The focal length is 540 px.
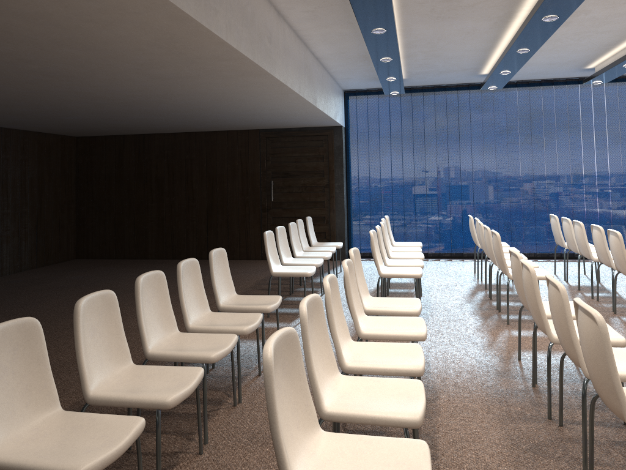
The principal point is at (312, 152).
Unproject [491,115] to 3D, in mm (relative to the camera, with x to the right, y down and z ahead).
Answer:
(3196, -659, 9609)

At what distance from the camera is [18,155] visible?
9.27 meters

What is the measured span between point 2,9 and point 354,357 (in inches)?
111

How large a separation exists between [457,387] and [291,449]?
2.23 meters

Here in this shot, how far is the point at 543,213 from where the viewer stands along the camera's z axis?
935cm

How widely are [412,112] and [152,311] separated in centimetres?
728

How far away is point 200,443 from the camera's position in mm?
2866

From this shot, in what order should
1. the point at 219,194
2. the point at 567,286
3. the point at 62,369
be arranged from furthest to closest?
the point at 219,194 → the point at 567,286 → the point at 62,369

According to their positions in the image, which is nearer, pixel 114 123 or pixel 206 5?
pixel 206 5

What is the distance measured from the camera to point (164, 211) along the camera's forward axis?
10430 millimetres

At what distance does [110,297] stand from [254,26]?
257 centimetres

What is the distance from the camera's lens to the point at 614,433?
2999 millimetres

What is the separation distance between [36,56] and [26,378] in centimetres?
272

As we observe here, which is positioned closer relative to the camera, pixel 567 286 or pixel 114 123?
pixel 567 286

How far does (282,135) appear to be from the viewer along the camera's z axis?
10.1 m

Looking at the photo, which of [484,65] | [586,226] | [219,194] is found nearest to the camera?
[484,65]

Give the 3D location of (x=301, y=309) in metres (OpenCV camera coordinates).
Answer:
(-0.05, 0.70, 2.38)

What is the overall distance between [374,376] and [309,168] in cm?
617

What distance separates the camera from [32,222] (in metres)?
9.55

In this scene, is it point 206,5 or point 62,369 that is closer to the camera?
point 206,5

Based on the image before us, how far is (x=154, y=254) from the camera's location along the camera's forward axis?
10.4m

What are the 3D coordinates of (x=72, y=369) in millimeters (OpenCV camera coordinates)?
(-1902, 1720, 4237)

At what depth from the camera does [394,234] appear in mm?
9799
